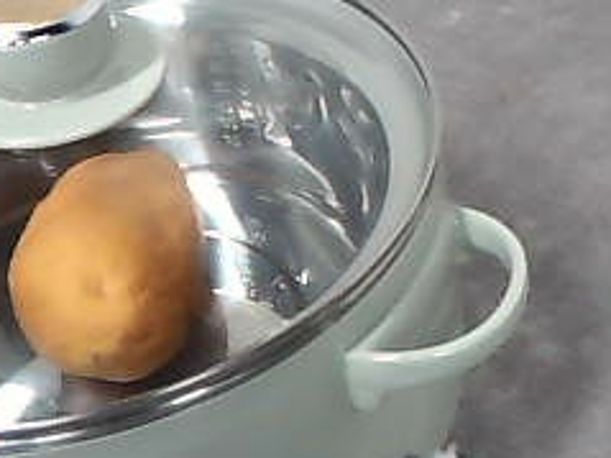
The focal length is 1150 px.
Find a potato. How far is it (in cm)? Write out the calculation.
Location: (111, 292)
Edges: (88, 160), (123, 380)
Apparent size = sqrt((123 - 88)^2 + (380 - 160)^2) = 223 px
Actual size ≈ 8.0 cm
Depth = focal length * actual size / apparent size = 1150 * 8.0 / 223 = 41.3 cm
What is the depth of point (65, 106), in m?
0.34
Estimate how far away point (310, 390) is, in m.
0.32
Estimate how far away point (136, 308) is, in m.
0.39
